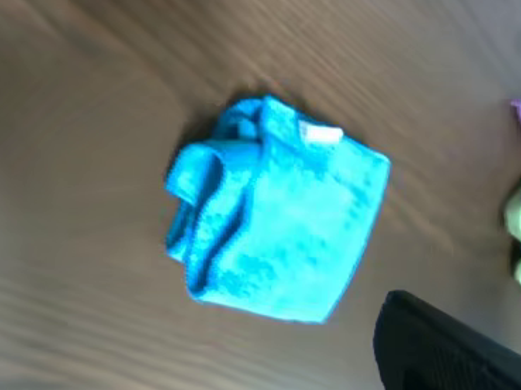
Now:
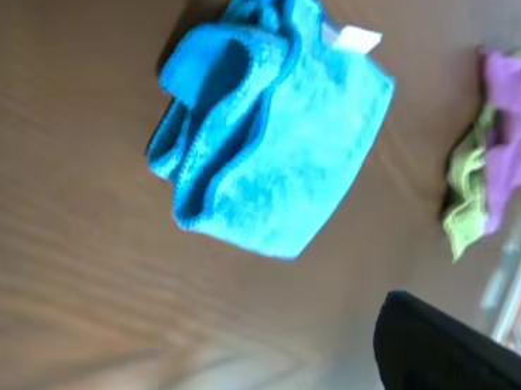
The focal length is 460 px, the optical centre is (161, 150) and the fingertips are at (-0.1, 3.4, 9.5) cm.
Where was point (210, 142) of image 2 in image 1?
[209, 229]
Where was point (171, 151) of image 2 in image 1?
[181, 239]
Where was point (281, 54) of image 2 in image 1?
[254, 157]
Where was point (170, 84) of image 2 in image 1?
[174, 188]
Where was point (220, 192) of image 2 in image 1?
[223, 268]
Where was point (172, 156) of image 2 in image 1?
[182, 242]
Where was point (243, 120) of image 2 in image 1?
[236, 210]
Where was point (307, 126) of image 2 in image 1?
[295, 207]
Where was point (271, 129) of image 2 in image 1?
[259, 214]
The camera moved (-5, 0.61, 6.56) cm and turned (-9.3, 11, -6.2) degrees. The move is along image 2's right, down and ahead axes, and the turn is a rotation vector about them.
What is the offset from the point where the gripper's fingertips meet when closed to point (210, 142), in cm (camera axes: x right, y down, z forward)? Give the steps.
Match in image 1: (209, 229)
Lens distortion: small
With the camera's turn undone = (209, 229) rotated by (9.3, -11, 6.2) degrees = (116, 153)
Shift in x = 116 - 210 = -94 px
Pixels from centre = 116 - 161 = -45 px
Depth = (focal length * move right - pixels from centre * move ahead) / shift = (460 * (-5) - (-45) * 6.56) / (-94) = (-2300 - (-295.2)) / (-94) = -2004.8 / (-94) = 21.3 cm
Right of the camera = (x - centre x) * depth / focal length = (210 - 161) * 21.3 / 460 = 2.3 cm
Down from the camera = (y - centre y) * depth / focal length = (142 - 150) * 21.3 / 460 = -0.4 cm
Offset = (right, down, depth) - fingertips = (2.3, -0.4, 21.3) - (-0.1, 3.4, 9.5) = (2.4, -3.8, 11.8) cm
Between the fingers? no
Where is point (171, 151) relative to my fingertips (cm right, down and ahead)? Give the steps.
Match in image 1: (181, 239)
Lens distortion: small
With the camera's turn undone = (181, 239) rotated by (9.3, -11, 6.2) degrees = (87, 161)
Shift in x = 87 - 171 = -84 px
Pixels from centre = 87 - 161 = -74 px
Depth = (focal length * move right - pixels from centre * move ahead) / shift = (460 * (-5) - (-74) * 6.56) / (-84) = (-2300 - (-485.44)) / (-84) = -1814.56 / (-84) = 21.6 cm
Right of the camera = (x - centre x) * depth / focal length = (171 - 161) * 21.6 / 460 = 0.5 cm
Down from the camera = (y - centre y) * depth / focal length = (151 - 150) * 21.6 / 460 = 0.0 cm
Offset = (right, down, depth) - fingertips = (0.5, 0.0, 21.6) - (-0.1, 3.4, 9.5) = (0.6, -3.4, 12.1) cm
Between the fingers? no
